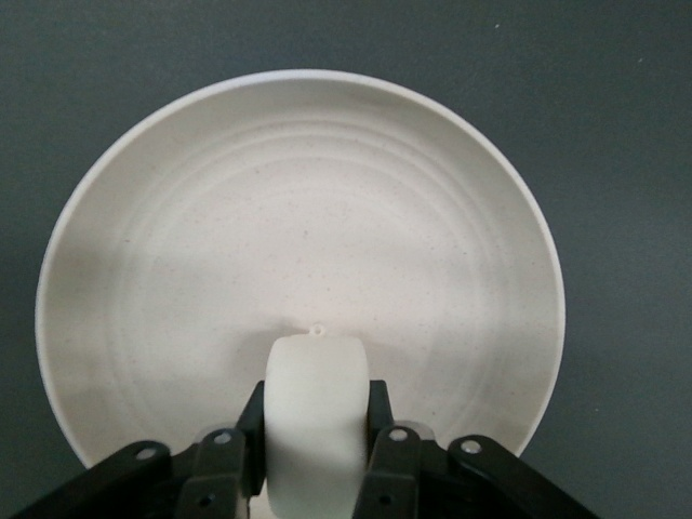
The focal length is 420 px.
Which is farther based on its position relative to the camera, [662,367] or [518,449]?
[662,367]

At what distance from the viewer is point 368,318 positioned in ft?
0.582

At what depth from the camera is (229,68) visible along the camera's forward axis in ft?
0.522

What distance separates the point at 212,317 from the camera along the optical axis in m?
0.175

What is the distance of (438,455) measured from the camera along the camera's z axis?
11.5 centimetres

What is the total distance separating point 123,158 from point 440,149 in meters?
0.113

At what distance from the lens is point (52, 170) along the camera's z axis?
161mm

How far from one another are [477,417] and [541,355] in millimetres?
39

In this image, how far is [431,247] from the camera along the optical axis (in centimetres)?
17.5

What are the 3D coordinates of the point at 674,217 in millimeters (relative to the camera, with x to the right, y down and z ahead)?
(145, -21, 186)

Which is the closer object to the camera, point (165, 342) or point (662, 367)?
point (165, 342)

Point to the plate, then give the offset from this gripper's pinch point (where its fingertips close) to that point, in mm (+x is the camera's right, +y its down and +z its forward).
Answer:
[162,270], offset (-65, -60, 5)

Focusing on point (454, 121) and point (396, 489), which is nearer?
point (396, 489)

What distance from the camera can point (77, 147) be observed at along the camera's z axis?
0.525 feet

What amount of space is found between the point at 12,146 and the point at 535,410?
0.748ft

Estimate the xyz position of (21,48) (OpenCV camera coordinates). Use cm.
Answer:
(-12.0, -7.9, 15.2)

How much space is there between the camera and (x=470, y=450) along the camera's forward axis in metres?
0.108

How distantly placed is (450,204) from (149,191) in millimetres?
116
